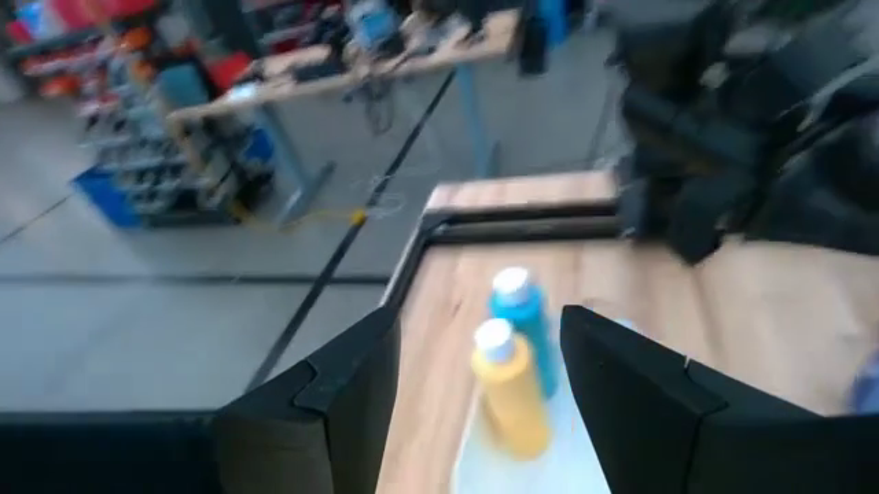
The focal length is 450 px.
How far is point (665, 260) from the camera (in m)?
0.58
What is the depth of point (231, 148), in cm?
284.9
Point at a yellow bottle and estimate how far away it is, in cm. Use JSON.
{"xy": [501, 361], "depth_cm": 34.8}
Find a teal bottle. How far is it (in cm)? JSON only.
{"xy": [517, 295], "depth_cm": 39.0}
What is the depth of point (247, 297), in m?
2.23
